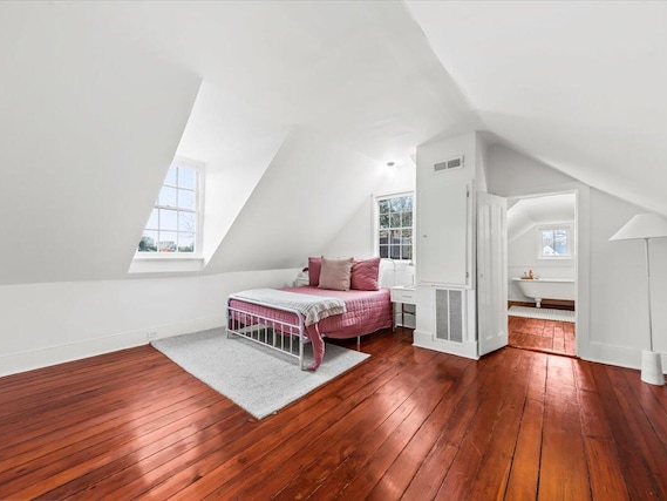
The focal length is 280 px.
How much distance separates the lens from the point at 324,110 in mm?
2735

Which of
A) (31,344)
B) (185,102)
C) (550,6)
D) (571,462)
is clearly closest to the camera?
(550,6)

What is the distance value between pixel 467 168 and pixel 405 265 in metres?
1.79

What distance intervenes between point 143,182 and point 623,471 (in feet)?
13.0

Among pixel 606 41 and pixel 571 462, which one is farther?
pixel 571 462

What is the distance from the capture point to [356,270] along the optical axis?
4271 millimetres

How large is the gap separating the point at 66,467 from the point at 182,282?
2.60m

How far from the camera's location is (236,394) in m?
2.27

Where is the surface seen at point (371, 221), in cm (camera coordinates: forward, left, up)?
(504, -66, 52)

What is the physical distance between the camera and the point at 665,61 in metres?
0.87

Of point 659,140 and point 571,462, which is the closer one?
point 659,140

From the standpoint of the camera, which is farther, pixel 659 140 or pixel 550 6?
pixel 659 140

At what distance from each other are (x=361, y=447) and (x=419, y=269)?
7.53 ft

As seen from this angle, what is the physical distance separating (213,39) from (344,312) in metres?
2.68

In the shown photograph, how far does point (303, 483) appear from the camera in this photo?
1421mm

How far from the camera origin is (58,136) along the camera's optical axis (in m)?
2.04

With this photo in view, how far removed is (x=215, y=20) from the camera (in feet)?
5.47

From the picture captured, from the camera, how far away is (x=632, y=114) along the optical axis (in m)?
1.27

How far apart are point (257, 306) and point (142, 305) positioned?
4.97 feet

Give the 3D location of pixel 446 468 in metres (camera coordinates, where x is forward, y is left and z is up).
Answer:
(1.54, -0.60, -1.17)

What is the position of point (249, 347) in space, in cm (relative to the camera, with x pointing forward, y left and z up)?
(339, 101, -117)

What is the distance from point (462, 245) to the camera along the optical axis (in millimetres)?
3216

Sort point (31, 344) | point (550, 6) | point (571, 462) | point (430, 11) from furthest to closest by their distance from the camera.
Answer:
point (31, 344), point (571, 462), point (430, 11), point (550, 6)
